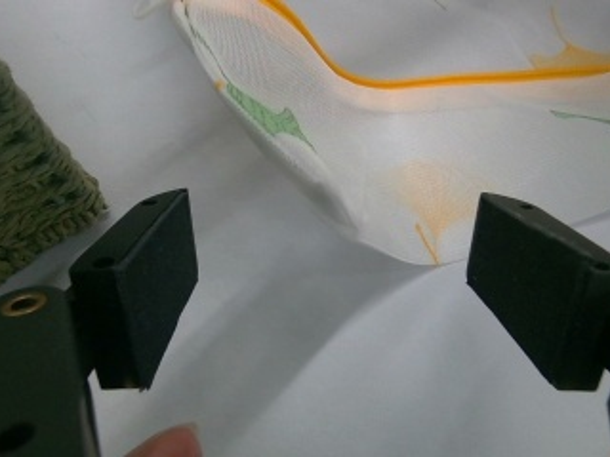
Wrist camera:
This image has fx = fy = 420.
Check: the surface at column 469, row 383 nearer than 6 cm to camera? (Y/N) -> N
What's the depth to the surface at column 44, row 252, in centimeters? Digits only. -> 13.6
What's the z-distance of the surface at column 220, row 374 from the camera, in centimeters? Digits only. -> 12.7
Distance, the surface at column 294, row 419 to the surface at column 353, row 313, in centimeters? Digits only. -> 3.8
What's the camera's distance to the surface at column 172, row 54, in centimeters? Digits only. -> 18.4
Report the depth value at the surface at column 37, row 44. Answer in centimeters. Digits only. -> 17.8
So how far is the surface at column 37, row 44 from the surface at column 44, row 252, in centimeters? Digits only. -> 10.2
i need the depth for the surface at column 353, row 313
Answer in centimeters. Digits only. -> 14.0
